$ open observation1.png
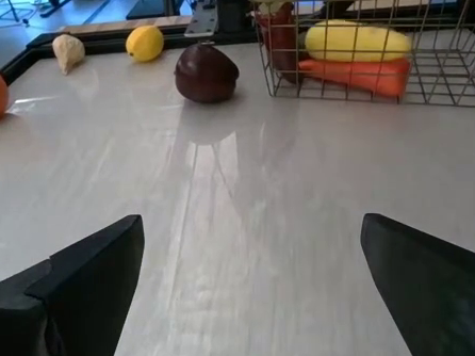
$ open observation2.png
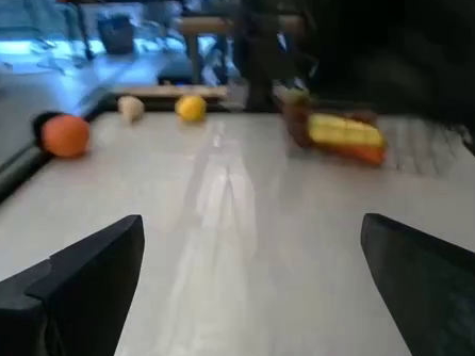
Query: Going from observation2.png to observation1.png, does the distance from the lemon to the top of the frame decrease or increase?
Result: decrease
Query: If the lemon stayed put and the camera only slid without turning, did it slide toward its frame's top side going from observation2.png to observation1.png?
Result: no
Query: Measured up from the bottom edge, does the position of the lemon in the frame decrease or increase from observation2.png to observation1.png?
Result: increase
